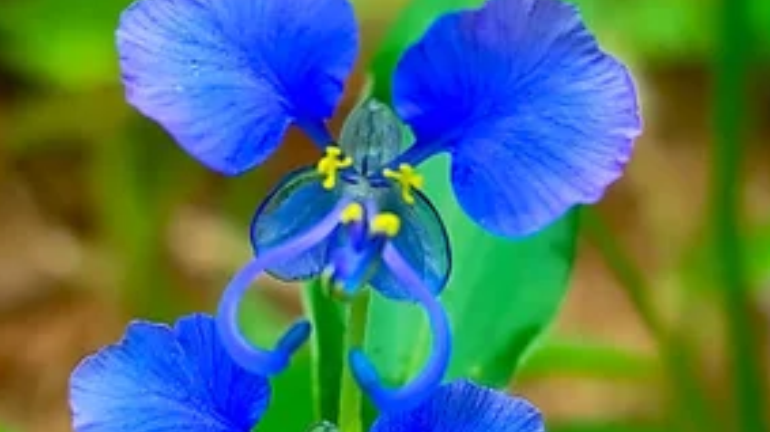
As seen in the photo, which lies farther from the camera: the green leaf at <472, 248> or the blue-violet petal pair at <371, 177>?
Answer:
the green leaf
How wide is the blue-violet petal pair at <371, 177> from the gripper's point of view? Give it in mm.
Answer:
24 mm
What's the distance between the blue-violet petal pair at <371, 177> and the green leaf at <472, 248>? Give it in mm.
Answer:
28 mm
